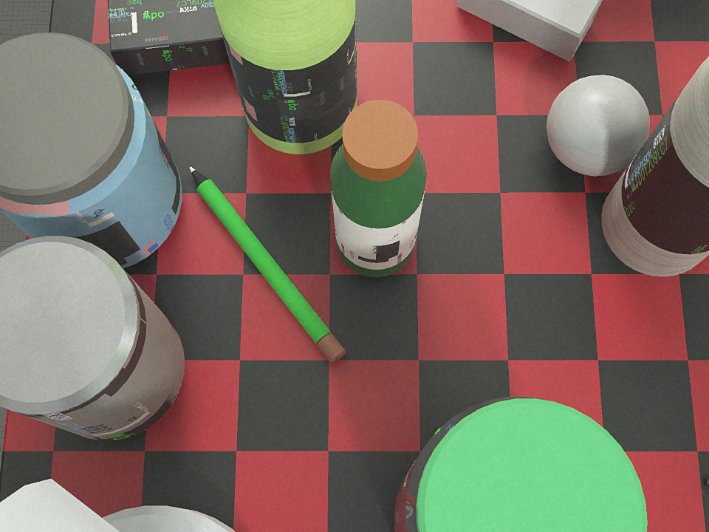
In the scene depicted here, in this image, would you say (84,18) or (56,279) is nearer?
(56,279)

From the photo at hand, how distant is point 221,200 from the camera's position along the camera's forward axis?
485 millimetres

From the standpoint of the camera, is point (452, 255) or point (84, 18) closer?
point (452, 255)

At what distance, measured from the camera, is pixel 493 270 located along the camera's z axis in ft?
1.583

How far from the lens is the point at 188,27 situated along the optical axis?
19.46 inches

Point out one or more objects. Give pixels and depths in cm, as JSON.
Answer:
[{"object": "ball", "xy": [597, 125], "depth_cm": 45.2}, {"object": "jar", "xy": [82, 149], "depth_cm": 38.3}]

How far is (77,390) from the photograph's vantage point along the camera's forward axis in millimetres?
356

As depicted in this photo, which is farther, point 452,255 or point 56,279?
point 452,255

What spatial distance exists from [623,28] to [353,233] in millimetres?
221

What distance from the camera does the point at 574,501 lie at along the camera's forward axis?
301 mm

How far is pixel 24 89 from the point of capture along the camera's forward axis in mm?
392

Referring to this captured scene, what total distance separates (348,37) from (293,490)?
221 mm

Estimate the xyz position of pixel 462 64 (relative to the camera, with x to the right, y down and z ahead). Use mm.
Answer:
(62, -115, 517)

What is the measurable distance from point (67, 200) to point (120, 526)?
0.149m

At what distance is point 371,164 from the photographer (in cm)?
35.6

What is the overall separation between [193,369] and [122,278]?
0.110m

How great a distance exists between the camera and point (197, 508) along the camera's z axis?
449 millimetres

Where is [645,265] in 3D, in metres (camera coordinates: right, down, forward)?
(0.151, 0.000, 0.470)
